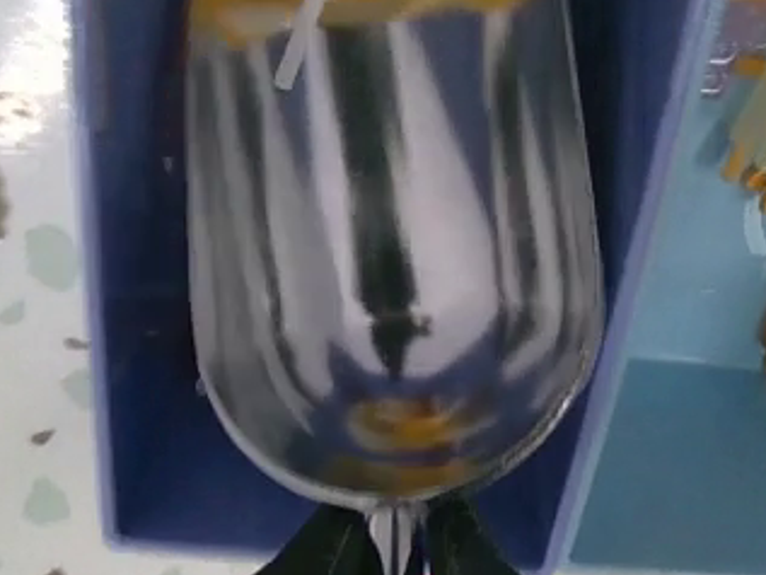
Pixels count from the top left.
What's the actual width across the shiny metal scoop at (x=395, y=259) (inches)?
2.1 inches, roughly.
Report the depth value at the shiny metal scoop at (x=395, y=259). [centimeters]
Maybe 12.1 centimeters.
